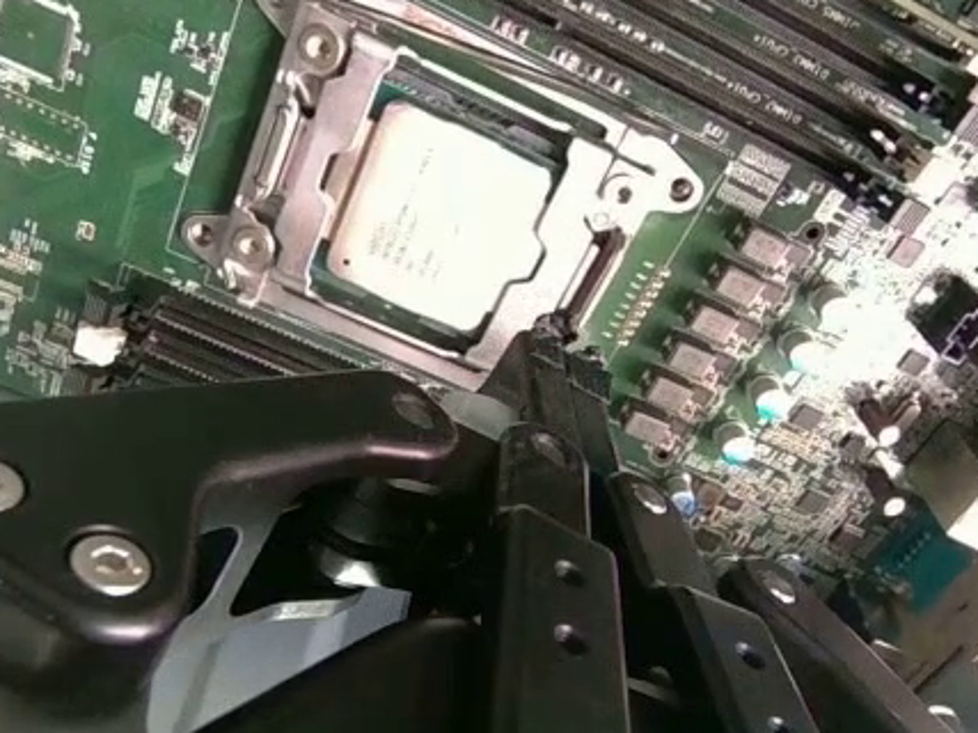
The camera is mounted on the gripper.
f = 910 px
[request] Ignore everything else; how wide is the cpu? (in cm)
[reply] 4.3
[request] How far does the camera sit from the cpu? (in cm)
[reply] 19.7
